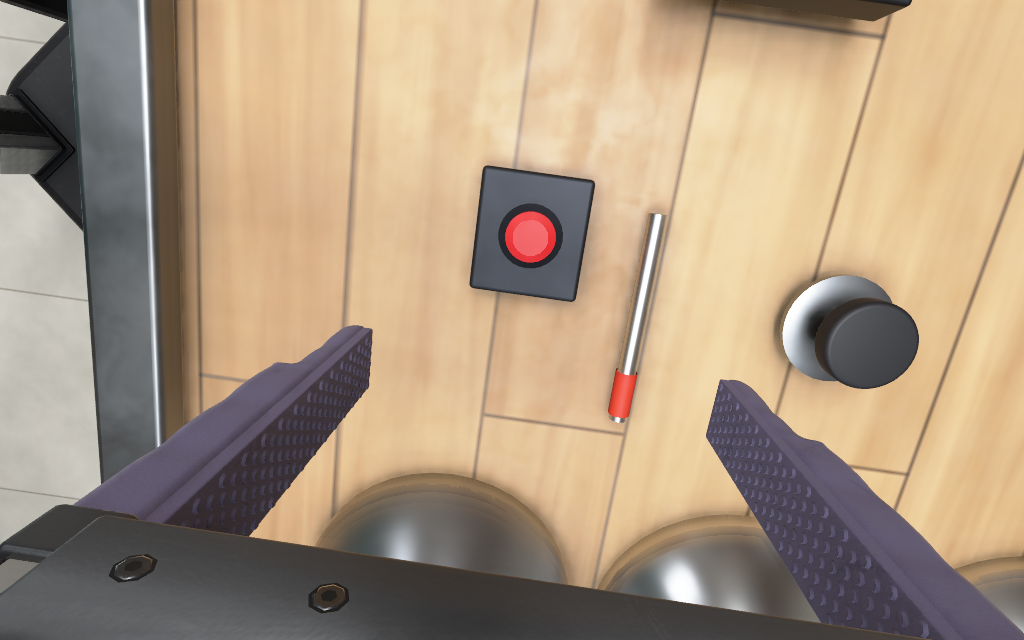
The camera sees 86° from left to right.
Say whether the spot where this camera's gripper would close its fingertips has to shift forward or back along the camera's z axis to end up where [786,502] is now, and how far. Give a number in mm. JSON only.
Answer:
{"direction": "back", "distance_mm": 63}

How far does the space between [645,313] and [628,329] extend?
20 millimetres

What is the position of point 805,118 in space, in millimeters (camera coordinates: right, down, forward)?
(227, -156, 425)

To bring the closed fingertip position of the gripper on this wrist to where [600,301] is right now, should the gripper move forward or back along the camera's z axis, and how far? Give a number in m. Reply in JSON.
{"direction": "forward", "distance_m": 0.262}

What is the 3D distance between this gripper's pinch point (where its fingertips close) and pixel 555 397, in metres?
0.29

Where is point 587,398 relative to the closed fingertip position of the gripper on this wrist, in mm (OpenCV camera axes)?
(57, 47, 286)

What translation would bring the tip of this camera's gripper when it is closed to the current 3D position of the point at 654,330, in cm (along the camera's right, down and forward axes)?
(11.2, -1.5, 26.7)

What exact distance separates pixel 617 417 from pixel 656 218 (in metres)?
0.17

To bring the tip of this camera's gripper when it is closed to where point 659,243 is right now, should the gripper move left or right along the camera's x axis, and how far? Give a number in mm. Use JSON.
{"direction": "right", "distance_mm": 107}

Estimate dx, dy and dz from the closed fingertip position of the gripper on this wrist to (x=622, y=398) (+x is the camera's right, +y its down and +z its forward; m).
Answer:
(0.084, 0.044, 0.266)

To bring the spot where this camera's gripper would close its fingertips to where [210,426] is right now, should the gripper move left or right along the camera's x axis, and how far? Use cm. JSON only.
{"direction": "left", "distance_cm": 7.7}

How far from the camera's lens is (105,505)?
0.302ft

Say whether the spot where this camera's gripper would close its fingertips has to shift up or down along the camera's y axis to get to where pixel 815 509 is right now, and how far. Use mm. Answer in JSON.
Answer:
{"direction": "down", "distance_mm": 21}

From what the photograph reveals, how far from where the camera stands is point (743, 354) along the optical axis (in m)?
0.48

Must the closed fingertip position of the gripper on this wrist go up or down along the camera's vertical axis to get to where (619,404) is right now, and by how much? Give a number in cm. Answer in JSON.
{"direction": "down", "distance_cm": 4.9}

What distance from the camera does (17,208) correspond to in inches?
53.66

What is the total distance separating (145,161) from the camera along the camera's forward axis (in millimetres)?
419

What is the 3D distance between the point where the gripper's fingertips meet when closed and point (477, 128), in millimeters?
292

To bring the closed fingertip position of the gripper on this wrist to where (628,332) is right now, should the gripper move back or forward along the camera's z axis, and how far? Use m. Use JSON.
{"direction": "forward", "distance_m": 0.255}
